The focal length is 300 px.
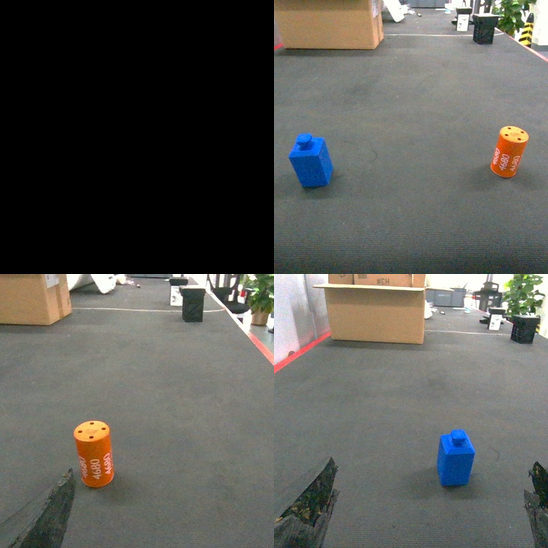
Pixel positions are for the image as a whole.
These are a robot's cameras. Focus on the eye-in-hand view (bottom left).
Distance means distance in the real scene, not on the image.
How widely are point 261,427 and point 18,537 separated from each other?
1.715ft

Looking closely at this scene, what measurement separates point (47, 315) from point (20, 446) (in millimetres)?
811

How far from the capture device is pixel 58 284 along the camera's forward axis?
1230mm

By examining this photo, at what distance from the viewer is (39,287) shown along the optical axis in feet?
3.66

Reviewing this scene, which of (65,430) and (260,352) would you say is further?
(260,352)

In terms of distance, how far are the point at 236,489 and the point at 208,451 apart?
3.51 inches

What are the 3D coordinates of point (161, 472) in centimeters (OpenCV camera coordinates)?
(3.6, 9.0, 42.3)

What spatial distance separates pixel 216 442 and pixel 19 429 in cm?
34.5

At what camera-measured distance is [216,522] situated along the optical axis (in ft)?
1.13

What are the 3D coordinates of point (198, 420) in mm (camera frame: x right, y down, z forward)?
(117, 19, 552)

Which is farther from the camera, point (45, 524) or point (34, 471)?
point (34, 471)

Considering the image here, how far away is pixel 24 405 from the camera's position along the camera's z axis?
2.015 feet

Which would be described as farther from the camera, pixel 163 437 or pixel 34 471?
pixel 163 437

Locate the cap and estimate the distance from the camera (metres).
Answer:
(92, 430), 0.378 metres

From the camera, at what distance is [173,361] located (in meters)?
0.84

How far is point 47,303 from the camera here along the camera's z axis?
3.768 feet

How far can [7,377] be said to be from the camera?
0.75 meters

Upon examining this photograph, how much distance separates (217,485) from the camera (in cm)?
39.7
